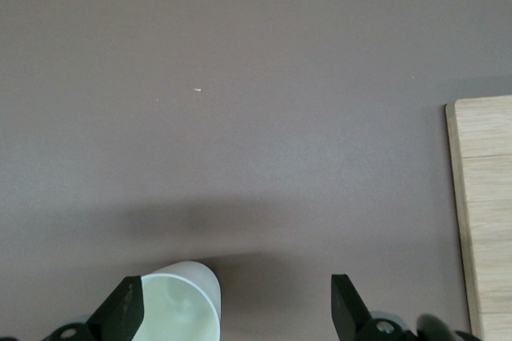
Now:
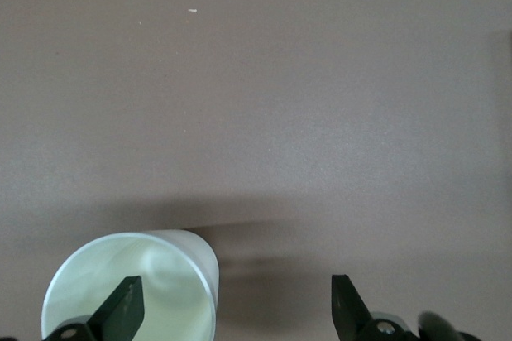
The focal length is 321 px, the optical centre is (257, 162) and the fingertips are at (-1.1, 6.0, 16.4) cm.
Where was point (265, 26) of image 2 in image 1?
[255, 101]
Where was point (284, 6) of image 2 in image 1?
[268, 85]
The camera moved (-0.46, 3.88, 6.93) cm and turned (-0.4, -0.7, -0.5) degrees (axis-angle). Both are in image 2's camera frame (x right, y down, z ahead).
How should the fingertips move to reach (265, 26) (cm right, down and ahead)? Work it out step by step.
Same point in image 1: (255, 101)
Lens distortion: small
Corrected for the turn = (255, 101) rotated by (0.4, 0.7, 0.5) degrees = (259, 99)
Parallax in y = 99 - 26 = 73 px
Pixels from centre = 99 - 162 = -63 px
Depth = (focal length · move down - pixels from centre · move ahead) / parallax = (321 · 3.88 - (-63) · 6.93) / 73 = (1245.48 - (-436.59)) / 73 = 1682.07 / 73 = 23.0 cm
Right of the camera = (x - centre x) · depth / focal length = (265 - 257) · 23.0 / 321 = 0.6 cm
Down from the camera = (y - centre y) · depth / focal length = (26 - 162) · 23.0 / 321 = -9.7 cm
Offset = (right, down, depth) - fingertips = (0.6, -9.7, 23.0) - (-1.1, 6.0, 16.4) = (1.7, -15.7, 6.6) cm
Between the fingers? no
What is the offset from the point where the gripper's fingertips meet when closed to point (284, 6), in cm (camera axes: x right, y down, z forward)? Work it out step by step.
Same point in image 1: (268, 85)
Lens distortion: small
Corrected for the turn = (268, 85) rotated by (0.4, 0.7, 0.5) degrees = (273, 83)
Parallax in y = 83 - 6 = 77 px
Pixels from centre = 83 - 162 = -79 px
Depth = (focal length · move down - pixels from centre · move ahead) / parallax = (321 · 3.88 - (-79) · 6.93) / 77 = (1245.48 - (-547.47)) / 77 = 1792.95 / 77 = 23.3 cm
Right of the camera = (x - centre x) · depth / focal length = (284 - 257) · 23.3 / 321 = 2.0 cm
Down from the camera = (y - centre y) · depth / focal length = (6 - 162) · 23.3 / 321 = -11.3 cm
Offset = (right, down, depth) - fingertips = (2.0, -11.3, 23.3) - (-1.1, 6.0, 16.4) = (3.1, -17.3, 6.9) cm
Between the fingers? no
